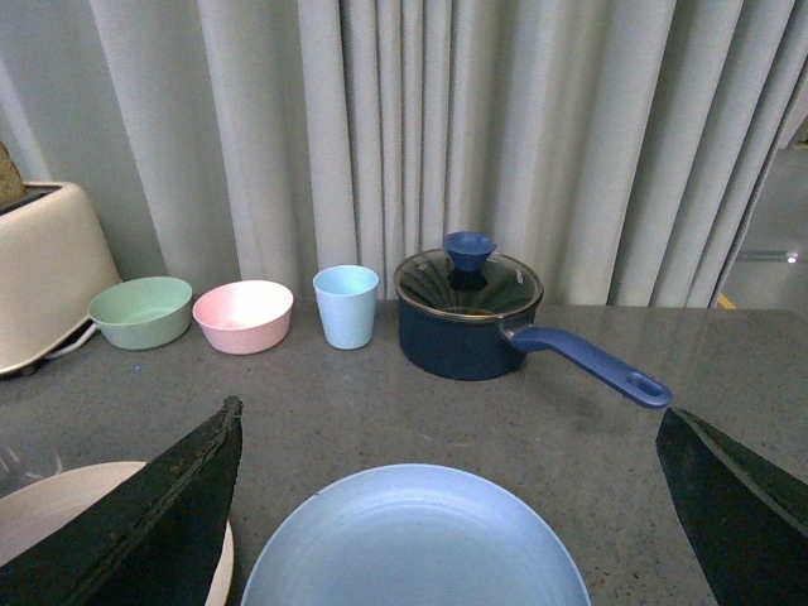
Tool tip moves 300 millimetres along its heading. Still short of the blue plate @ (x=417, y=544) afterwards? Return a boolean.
False
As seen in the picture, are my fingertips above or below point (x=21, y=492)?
Above
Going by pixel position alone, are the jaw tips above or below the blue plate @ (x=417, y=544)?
Above
